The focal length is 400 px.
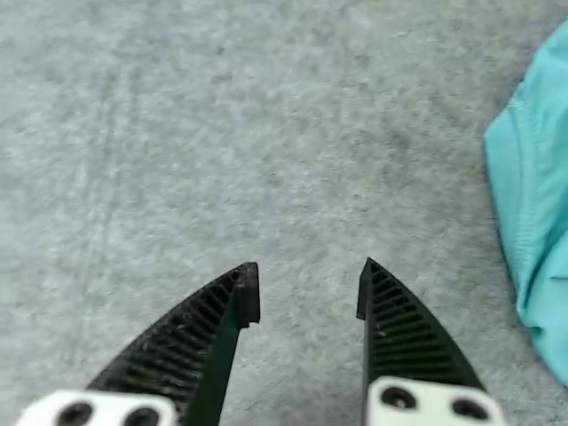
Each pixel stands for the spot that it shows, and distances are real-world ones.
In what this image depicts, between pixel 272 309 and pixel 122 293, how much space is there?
87mm

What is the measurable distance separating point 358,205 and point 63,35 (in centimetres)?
18.0

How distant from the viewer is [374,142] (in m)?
0.223

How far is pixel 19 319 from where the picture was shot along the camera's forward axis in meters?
0.235

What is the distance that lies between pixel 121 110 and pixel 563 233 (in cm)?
24.5

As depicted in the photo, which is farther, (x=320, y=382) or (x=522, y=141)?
(x=320, y=382)

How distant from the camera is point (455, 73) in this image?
218 millimetres

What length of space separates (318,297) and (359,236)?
44 millimetres

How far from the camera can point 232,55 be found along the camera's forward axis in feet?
0.696

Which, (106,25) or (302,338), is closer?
(106,25)

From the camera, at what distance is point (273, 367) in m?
0.246

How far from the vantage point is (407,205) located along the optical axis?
0.230 meters

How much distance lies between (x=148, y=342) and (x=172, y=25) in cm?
17.1

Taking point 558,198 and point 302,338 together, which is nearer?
point 558,198

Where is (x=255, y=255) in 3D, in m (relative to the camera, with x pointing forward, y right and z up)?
(0.233, -0.011, -0.027)

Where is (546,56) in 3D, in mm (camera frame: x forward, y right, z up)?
(213, 144, 81)

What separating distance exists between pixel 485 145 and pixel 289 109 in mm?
110

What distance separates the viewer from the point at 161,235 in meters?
0.229

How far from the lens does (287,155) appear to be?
22.3 cm

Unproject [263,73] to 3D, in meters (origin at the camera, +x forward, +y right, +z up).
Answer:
(0.214, -0.005, 0.072)

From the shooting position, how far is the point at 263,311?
24.0cm
